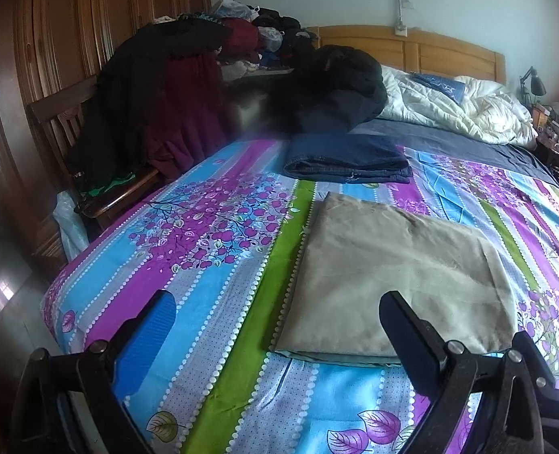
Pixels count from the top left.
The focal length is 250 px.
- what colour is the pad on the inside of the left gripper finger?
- bright blue
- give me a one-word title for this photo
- bedroom
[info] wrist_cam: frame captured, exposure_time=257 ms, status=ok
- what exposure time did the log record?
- 257 ms
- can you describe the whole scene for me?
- a bed with a bright striped, flowery cover has a beige folded cloth and a dark blue folded one laid on it, with a crumpled pale cover near the wooden headboard. to the left, a wooden chair is piled with dark clothes beside some wood panelling. black gripper parts show along the bottom edge.
- Range to the clothes-draped wooden chair seen at (89,141)? A rough figure will do.
- 0.79 meters.
- How far does the colourful striped bedsheet seen at (206,278) lie from the point of view of this shot? A rough figure will do.
- 0.35 meters.
